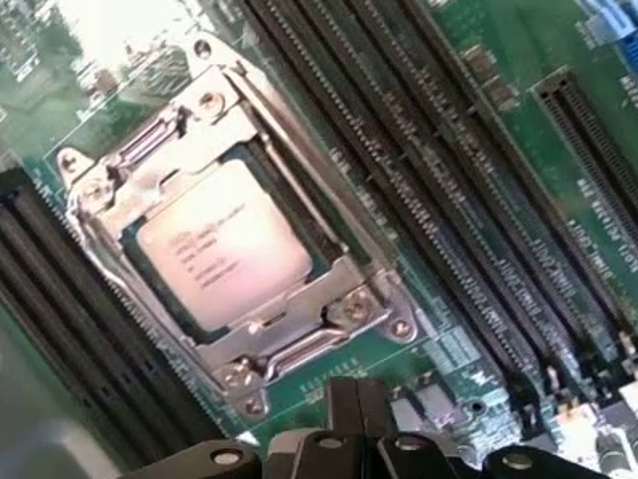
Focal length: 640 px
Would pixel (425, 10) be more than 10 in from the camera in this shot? no
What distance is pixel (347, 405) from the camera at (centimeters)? The depth is 13.7 cm.
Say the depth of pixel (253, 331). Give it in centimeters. Roughly 18.8 cm.
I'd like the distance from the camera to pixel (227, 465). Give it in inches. Pixel (227, 465) sits about 4.0 in away.
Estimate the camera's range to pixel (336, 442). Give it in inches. Around 4.5 in.
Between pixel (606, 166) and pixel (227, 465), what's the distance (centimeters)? Somewhere around 10.8 cm.
